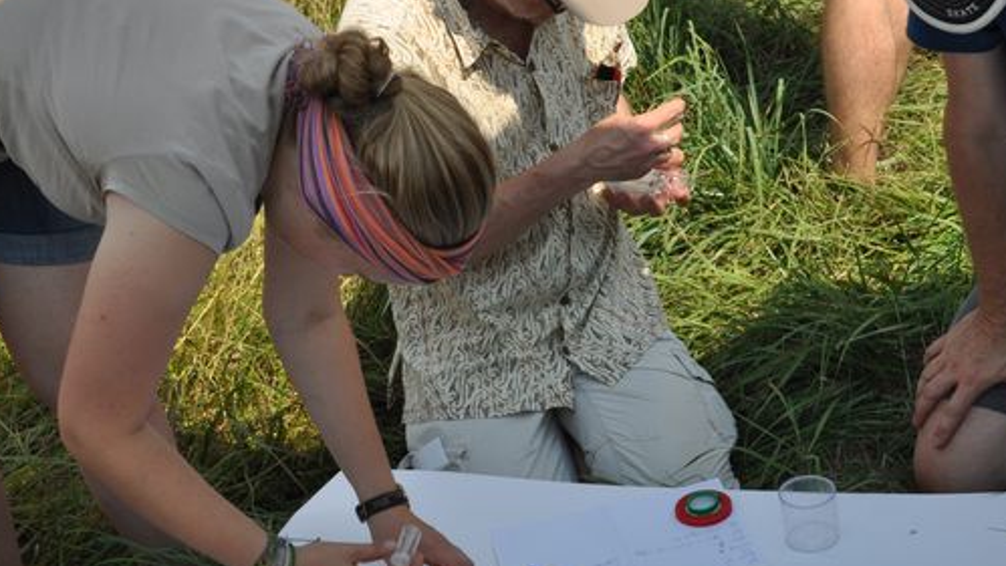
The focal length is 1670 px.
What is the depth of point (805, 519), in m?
2.518
